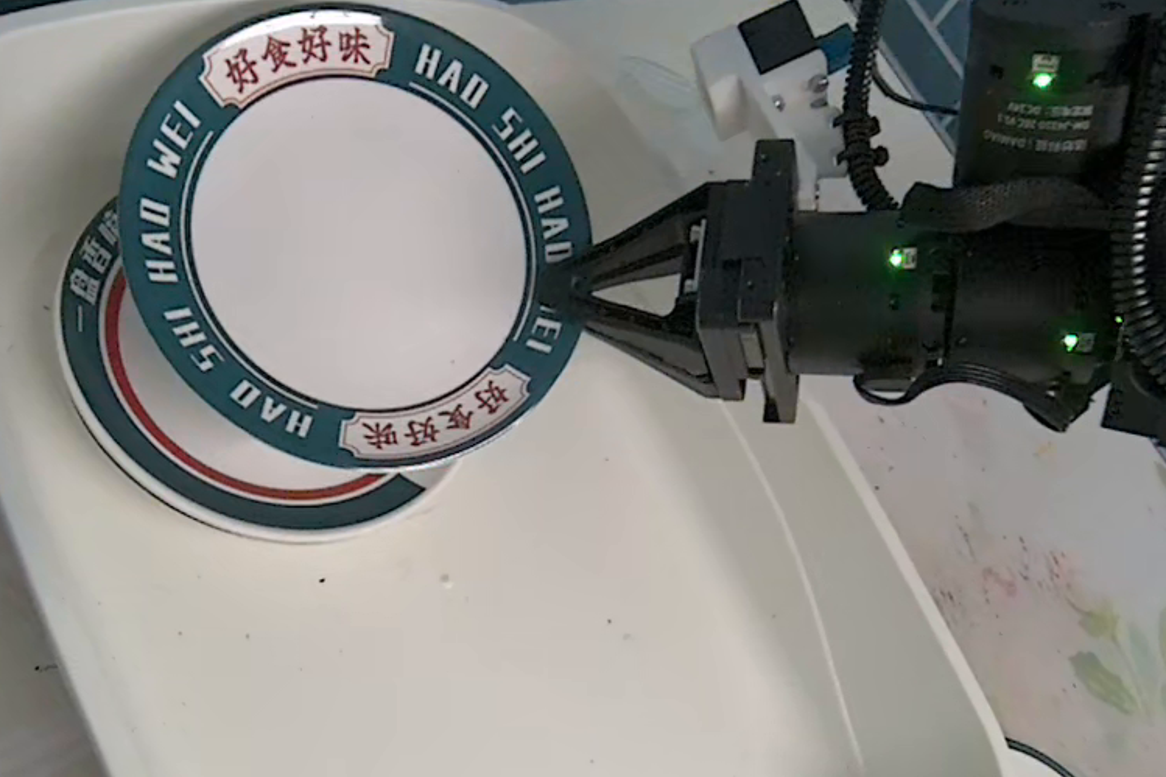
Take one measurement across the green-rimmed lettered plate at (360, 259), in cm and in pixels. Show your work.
Physical size ≈ 17.3 cm
Edges: (354, 10), (354, 472)
Size in pixels = 472 − 10 = 462 px
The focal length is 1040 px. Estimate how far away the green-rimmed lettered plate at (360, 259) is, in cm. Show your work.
Depth = focal length × physical size / size in pixels = 1040 × 17.3 / 462 = 38.9 cm
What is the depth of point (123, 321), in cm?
42.4
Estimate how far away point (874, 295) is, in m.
0.352
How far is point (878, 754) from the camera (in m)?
0.482
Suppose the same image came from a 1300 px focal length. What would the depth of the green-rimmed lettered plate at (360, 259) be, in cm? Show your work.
Depth = focal length × physical size / size in pixels = 1300 × 17.3 / 462 = 48.7 cm
